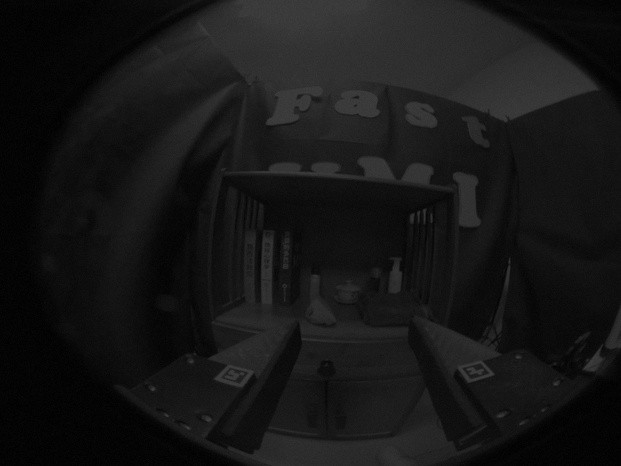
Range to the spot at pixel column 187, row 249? Around 79.7 cm.
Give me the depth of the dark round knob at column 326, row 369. I'd say 34.2 cm.
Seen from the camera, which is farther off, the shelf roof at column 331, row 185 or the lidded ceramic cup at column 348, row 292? the lidded ceramic cup
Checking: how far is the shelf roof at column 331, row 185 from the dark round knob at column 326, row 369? About 46.8 cm.
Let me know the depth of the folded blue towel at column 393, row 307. 46.4 cm or so.
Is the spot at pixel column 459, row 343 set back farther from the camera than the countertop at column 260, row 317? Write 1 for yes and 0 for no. 0
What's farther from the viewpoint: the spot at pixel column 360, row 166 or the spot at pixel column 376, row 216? The spot at pixel column 360, row 166, it's more distant.
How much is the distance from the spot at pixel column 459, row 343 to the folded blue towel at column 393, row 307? Around 42.5 cm.
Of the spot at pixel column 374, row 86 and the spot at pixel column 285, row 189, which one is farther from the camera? I'd go with the spot at pixel column 374, row 86.
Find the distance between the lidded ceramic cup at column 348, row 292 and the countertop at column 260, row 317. Around 29.1 cm.
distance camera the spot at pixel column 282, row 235 62.1 cm.
